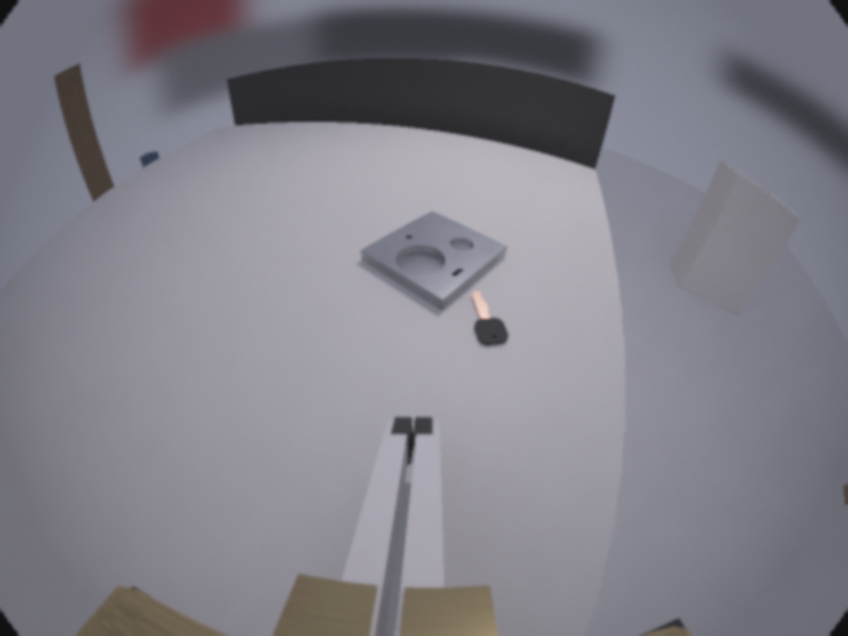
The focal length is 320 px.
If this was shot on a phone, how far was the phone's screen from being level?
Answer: ~42 degrees
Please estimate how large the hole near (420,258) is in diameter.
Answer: ~1.7in
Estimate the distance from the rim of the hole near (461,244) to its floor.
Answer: ~0.2in
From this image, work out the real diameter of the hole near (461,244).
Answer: ~0.9in
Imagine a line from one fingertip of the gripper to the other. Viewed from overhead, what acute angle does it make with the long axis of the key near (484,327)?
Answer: ~80 degrees
